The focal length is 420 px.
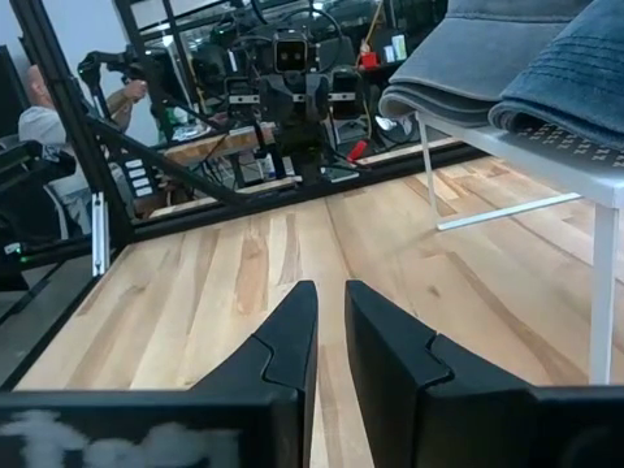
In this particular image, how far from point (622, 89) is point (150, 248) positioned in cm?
69.3

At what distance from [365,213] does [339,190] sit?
13.5 cm

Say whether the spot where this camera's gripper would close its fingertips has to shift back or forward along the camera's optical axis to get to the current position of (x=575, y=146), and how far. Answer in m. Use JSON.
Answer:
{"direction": "forward", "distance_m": 0.150}

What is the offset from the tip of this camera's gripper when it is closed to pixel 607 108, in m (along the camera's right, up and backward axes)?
(0.132, 0.077, -0.091)

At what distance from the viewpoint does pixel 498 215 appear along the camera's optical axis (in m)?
0.551

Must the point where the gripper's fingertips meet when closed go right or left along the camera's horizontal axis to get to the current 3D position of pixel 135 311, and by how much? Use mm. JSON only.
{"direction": "left", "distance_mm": 233}

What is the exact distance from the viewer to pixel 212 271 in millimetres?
591

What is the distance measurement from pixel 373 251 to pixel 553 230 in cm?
20.4

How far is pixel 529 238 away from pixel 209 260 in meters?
0.424

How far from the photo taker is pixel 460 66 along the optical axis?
1.096 feet

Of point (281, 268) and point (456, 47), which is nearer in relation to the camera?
point (456, 47)

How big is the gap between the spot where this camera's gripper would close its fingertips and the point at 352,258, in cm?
42.7

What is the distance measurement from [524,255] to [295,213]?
1.225ft

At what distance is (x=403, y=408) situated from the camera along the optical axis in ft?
0.220

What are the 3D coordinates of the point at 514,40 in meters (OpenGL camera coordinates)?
(0.155, 0.148, -0.326)

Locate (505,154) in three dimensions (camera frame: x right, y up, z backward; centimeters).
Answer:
(13.6, 5.7, -30.2)

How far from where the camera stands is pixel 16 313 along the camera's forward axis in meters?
2.699

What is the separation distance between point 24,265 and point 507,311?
0.821 metres

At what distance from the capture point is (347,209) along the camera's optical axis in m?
0.686

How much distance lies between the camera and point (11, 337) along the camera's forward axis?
241.0 cm

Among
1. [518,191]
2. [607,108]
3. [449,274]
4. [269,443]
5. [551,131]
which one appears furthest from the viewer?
[518,191]

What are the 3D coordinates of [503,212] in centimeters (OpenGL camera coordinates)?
(24.6, 2.8, -55.1)

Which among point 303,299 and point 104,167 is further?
point 104,167

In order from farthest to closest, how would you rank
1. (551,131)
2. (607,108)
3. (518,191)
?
(518,191)
(551,131)
(607,108)

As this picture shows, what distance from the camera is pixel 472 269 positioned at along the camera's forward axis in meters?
0.450

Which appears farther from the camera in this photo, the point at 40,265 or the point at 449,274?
the point at 40,265

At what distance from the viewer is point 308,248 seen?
586mm
